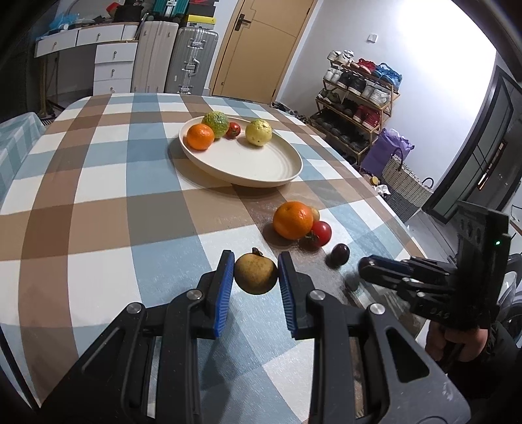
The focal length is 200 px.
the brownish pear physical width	27 millimetres.
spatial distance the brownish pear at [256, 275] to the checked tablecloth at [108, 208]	166 millimetres.
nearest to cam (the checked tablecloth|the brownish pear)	The brownish pear.
